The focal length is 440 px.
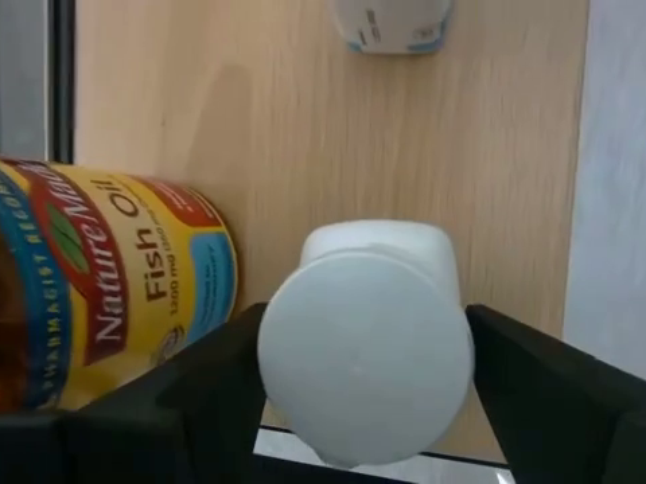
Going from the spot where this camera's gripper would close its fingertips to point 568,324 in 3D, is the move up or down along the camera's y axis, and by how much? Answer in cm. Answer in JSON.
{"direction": "down", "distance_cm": 3.7}

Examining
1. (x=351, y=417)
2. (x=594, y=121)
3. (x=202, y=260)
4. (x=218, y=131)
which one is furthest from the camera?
(x=594, y=121)

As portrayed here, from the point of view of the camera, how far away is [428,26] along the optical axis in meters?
0.148

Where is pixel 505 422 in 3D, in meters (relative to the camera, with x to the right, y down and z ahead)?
(0.036, 0.036, 0.085)

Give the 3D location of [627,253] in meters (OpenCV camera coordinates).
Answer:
(0.202, 0.008, 0.283)

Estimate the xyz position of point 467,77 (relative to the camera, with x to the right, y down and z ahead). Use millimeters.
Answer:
(55, -62, 163)

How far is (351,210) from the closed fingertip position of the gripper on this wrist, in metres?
0.076

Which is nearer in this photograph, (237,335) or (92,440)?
(92,440)

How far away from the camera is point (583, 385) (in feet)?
0.211

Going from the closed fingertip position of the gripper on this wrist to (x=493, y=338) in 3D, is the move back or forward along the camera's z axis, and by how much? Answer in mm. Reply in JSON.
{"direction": "back", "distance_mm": 20}

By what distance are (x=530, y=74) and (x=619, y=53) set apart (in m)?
0.175

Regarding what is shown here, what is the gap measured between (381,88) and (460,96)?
3.1 cm

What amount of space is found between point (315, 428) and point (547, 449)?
0.041 meters

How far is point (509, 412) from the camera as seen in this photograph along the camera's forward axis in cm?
8.4

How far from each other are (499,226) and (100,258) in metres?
0.135

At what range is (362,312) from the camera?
0.080 meters

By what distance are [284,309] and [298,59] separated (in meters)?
0.132

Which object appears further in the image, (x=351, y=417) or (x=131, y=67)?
(x=131, y=67)

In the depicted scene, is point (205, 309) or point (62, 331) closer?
point (62, 331)

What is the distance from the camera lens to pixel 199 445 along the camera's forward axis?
0.205 feet

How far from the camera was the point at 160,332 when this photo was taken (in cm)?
13.1

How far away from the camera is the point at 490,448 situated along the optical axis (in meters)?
0.170

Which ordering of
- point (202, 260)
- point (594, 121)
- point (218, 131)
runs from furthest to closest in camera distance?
1. point (594, 121)
2. point (218, 131)
3. point (202, 260)

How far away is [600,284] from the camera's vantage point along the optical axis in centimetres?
28.8

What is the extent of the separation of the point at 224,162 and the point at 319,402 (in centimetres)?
13.3

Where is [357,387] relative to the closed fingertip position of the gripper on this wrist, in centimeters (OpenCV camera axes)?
(-0.6, 0.7, -2.8)

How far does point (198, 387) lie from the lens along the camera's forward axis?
2.56 inches
